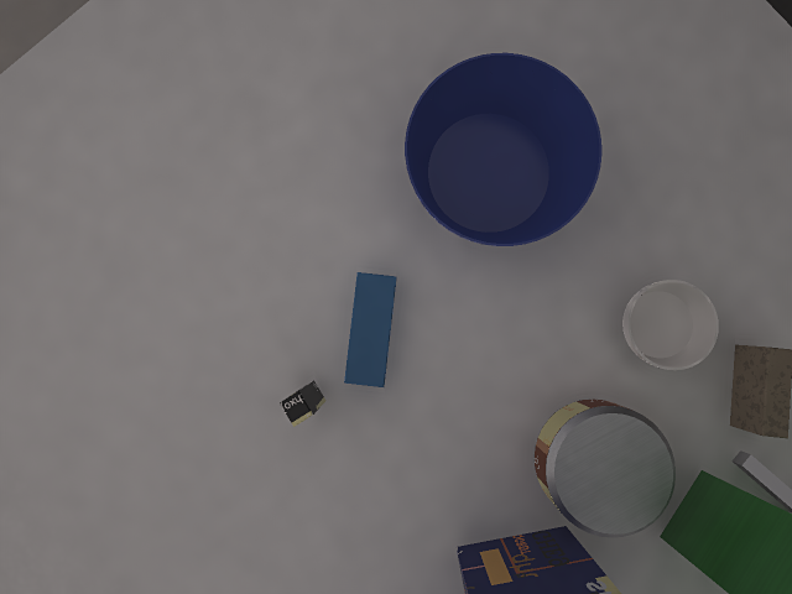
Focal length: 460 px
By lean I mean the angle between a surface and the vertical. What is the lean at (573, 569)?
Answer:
0°
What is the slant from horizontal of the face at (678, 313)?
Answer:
0°
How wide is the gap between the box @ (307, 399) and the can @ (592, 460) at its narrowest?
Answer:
153 millimeters
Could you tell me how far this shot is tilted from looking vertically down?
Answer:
3°
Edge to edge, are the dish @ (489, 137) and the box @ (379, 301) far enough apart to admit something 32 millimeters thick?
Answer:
yes
